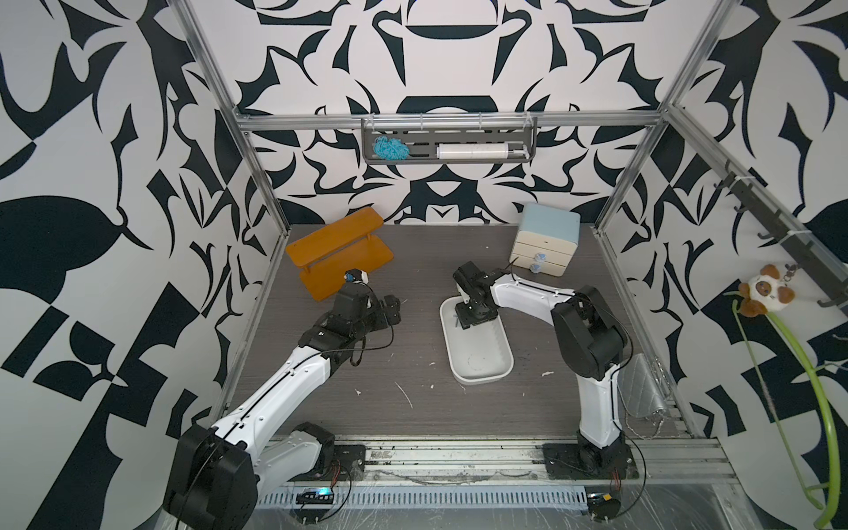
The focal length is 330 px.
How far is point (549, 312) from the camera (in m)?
0.549
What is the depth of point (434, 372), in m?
0.890
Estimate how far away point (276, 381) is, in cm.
49.4
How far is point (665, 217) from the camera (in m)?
0.961
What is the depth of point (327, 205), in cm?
118.8
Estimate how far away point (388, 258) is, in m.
1.124
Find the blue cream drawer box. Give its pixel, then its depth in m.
(546, 238), 0.986 m
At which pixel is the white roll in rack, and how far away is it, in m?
(444, 151), 0.917 m
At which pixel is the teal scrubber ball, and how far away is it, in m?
(385, 146), 0.921 m
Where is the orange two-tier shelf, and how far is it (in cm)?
(326, 255), 96.1 cm
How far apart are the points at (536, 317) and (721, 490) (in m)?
0.582
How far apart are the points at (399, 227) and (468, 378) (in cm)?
63.3
